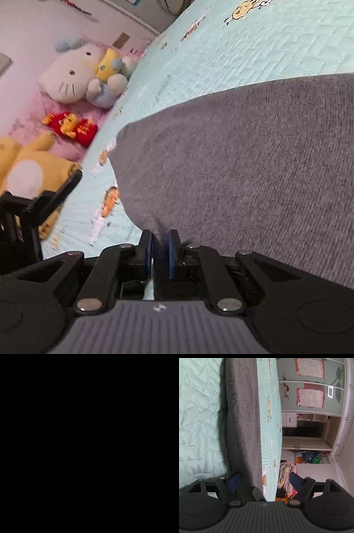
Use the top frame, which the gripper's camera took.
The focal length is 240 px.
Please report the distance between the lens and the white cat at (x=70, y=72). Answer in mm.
1218mm.

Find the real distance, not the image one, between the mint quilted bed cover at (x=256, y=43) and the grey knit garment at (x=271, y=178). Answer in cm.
20.0cm.

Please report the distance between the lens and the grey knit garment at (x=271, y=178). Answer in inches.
5.4in.

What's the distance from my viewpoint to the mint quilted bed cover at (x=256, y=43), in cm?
24.8cm.

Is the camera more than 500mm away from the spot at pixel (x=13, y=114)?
Yep.

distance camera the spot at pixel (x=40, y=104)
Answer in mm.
1301mm.

